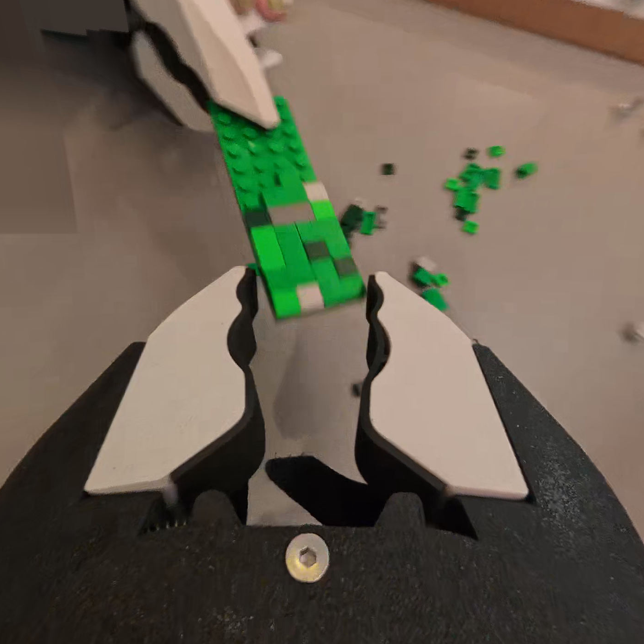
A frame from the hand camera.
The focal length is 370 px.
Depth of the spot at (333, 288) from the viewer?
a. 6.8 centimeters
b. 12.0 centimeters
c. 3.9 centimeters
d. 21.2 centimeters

b.

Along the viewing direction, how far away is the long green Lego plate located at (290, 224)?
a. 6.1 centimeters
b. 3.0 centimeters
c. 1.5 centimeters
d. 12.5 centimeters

d.

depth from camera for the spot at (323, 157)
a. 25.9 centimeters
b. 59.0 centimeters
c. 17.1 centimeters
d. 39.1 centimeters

a.

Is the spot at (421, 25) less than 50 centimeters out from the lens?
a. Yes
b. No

a.

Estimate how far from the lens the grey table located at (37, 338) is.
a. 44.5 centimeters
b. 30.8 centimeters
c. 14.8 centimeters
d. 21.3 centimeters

d.

